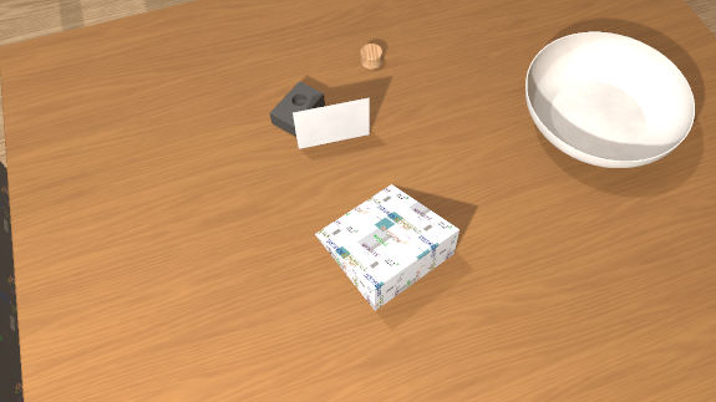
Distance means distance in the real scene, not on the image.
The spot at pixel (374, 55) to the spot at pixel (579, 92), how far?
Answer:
29 centimeters
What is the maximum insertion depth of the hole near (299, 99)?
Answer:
1 centimeter
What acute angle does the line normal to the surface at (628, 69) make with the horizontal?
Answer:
49°
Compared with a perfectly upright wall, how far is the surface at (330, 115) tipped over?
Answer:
0°
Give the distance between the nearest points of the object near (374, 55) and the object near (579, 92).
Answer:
20 centimeters
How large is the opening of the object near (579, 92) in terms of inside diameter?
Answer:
21 centimeters
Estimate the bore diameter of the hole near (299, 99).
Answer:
2 centimeters
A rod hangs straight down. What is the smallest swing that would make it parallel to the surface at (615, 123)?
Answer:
90°
